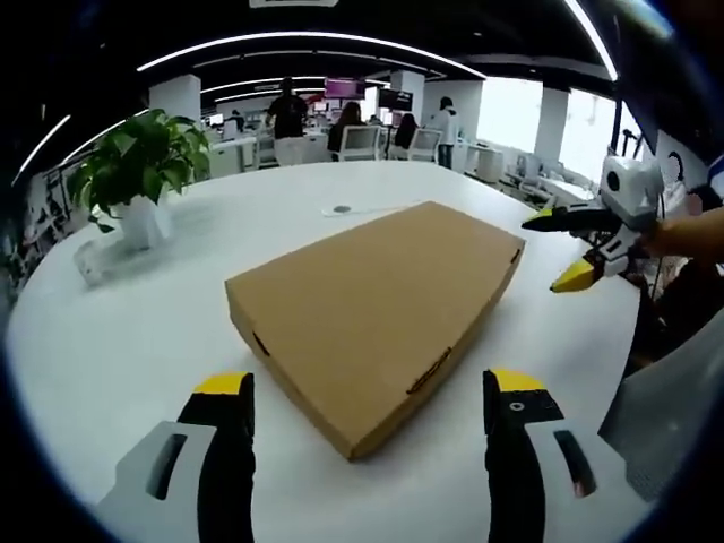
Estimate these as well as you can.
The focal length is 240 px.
The estimated depth of the small round disc @ (x=341, y=210) from the camera is 20 inches.
The spot at (x=180, y=329) has a depth from the camera of 9 inches.
The closed brown cardboard shoe box @ (x=378, y=306) has a depth from the camera of 6 inches.
The estimated depth of the spot at (x=542, y=427) from the camera is 2 inches.
Looking at the spot at (x=514, y=223) and the spot at (x=493, y=93), what sits nearer the lens is the spot at (x=514, y=223).
Out of the spot at (x=510, y=106) and the spot at (x=249, y=126), closest to the camera is the spot at (x=510, y=106).
